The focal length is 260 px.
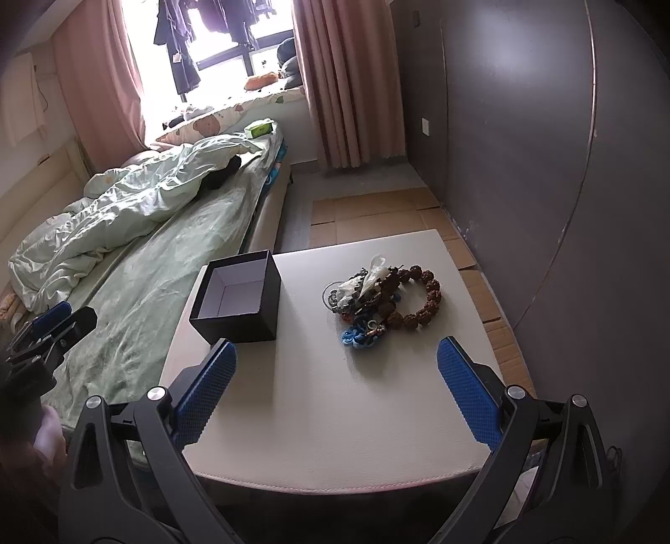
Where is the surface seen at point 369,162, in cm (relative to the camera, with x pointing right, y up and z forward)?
(24.8, 79.3, 180.1)

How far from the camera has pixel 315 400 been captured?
25.7 centimetres

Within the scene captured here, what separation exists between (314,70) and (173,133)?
1.156 m

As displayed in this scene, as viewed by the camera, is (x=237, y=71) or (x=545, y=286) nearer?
(x=545, y=286)

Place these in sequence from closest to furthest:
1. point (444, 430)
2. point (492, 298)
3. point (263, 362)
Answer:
point (444, 430), point (263, 362), point (492, 298)

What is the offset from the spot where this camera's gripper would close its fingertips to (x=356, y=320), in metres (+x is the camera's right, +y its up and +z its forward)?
(0.024, -0.027, 0.181)

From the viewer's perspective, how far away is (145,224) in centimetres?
63.9

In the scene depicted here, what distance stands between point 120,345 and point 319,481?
1.388 ft

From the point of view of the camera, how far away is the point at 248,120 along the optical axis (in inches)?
59.13

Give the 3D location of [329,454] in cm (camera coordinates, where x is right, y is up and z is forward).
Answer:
(-0.6, -18.6, 20.8)

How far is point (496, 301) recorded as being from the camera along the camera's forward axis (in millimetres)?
790

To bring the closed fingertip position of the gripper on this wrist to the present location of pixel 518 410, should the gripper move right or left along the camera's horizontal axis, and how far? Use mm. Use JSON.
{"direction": "right", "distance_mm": 54}

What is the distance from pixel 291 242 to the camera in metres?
1.239

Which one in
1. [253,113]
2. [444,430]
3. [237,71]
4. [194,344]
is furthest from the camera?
[237,71]

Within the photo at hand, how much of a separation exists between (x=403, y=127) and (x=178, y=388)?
1.814 metres

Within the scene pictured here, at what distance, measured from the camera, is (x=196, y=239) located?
56.3cm

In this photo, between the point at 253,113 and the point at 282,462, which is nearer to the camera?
the point at 282,462

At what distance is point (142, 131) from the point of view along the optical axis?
129.0 centimetres

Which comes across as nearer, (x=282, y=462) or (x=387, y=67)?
(x=282, y=462)

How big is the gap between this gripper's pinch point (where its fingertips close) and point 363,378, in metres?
0.166

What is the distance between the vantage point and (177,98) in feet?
6.293

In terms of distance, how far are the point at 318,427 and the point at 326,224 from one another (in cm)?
114.1

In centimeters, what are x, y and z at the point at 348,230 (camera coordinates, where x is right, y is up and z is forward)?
(5.9, 18.6, 124.0)

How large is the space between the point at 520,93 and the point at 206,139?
47.38 inches

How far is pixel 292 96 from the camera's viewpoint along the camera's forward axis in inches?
55.69

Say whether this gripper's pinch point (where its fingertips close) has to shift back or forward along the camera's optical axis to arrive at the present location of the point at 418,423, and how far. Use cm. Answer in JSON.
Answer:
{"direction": "forward", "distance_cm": 8.8}

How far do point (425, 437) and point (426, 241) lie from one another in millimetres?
299
